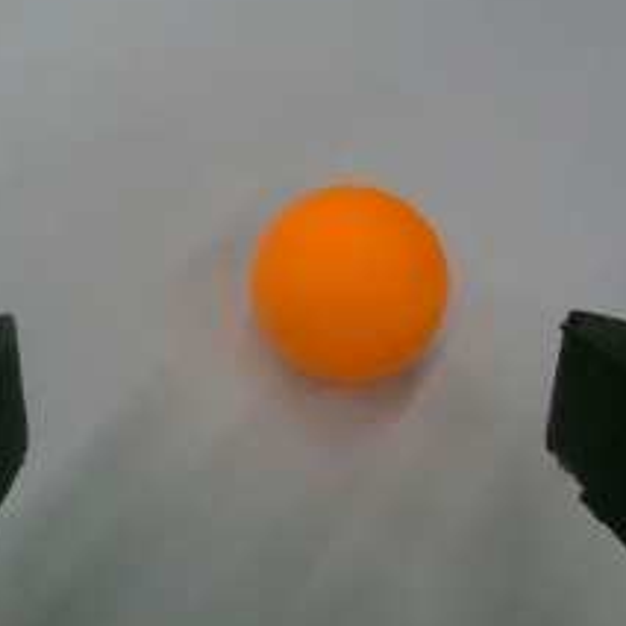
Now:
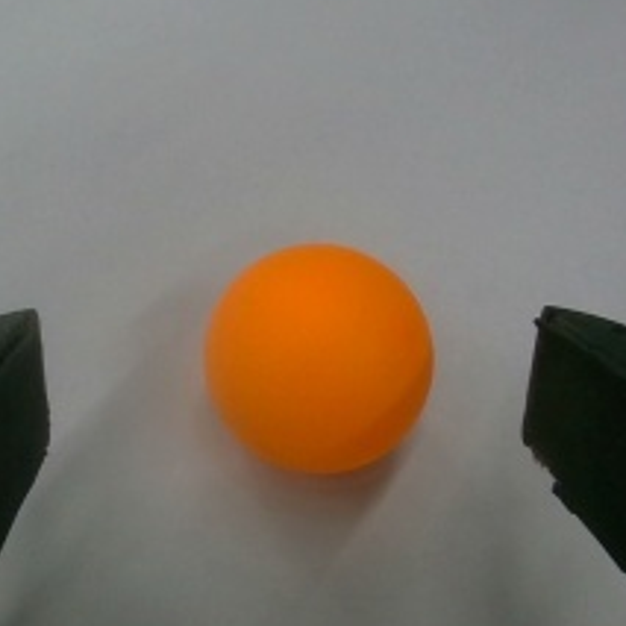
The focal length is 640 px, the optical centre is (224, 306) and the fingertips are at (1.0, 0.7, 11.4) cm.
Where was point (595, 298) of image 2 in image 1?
[598, 248]
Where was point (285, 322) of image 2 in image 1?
[322, 251]
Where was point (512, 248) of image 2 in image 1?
[521, 203]
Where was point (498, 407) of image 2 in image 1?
[508, 336]
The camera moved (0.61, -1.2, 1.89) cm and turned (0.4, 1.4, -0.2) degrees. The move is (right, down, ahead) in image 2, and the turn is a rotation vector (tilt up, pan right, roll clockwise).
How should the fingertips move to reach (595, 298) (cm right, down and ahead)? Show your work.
In image 1: (598, 248)
Lens distortion: small
With the camera's turn undone = (598, 248) rotated by (-0.4, -1.4, 0.2) degrees = (577, 255)
Parallax in y = 255 - 298 = -43 px
Pixels from centre = 255 - 306 = -51 px
Depth = (focal length * move down - pixels from centre * move ahead) / parallax = (640 * (-1.2) - (-51) * 1.89) / (-43) = (-768 - (-96.39)) / (-43) = -671.61 / (-43) = 15.6 cm
Right of the camera = (x - centre x) * depth / focal length = (595 - 224) * 15.6 / 640 = 9.0 cm
Down from the camera = (y - centre y) * depth / focal length = (298 - 306) * 15.6 / 640 = -0.2 cm
From the fingertips = (right, down, depth) - fingertips = (9.0, -0.2, 15.6) - (1.0, 0.7, 11.4) = (8.0, -0.9, 4.2) cm
If I closed now, would that point be between the fingertips? no
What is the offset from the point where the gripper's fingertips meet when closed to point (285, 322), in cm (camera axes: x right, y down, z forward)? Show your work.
In image 1: (322, 251)
Lens distortion: small
With the camera's turn undone = (322, 251) rotated by (-0.4, -1.4, 0.2) degrees = (306, 256)
Parallax in y = 256 - 322 = -66 px
Pixels from centre = 256 - 306 = -50 px
Depth = (focal length * move down - pixels from centre * move ahead) / parallax = (640 * (-1.2) - (-50) * 1.89) / (-66) = (-768 - (-94.5)) / (-66) = -673.5 / (-66) = 10.2 cm
Right of the camera = (x - centre x) * depth / focal length = (285 - 224) * 10.2 / 640 = 1.0 cm
Down from the camera = (y - centre y) * depth / focal length = (322 - 306) * 10.2 / 640 = 0.3 cm
From the fingertips = (right, down, depth) - fingertips = (1.0, 0.3, 10.2) - (1.0, 0.7, 11.4) = (0.0, -0.4, -1.2) cm
If I closed now, would that point be between the fingertips? yes
